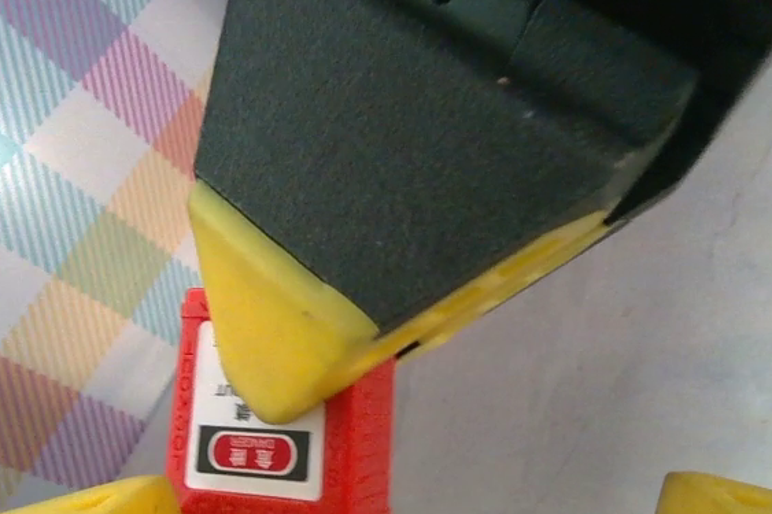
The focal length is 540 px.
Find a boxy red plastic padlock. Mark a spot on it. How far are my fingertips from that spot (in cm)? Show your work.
Where the fingertips would meet: pixel (415, 504), depth ≈ 9.3 cm
Boxy red plastic padlock: pixel (300, 487), depth ≈ 8.7 cm
Ahead = object depth - fingertip depth = 8.7 - 9.3 = -0.6 cm
Right of the fingertips ≈ -1.9 cm
Down from the fingertips ≈ -0.5 cm
Straight-line distance = √(ahead² + right² + down²) = √((-0.6)² + (-1.9)² + (-0.5)²) = 2.1 cm
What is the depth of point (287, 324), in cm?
7.1
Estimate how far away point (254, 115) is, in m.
0.066
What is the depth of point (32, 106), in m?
0.514
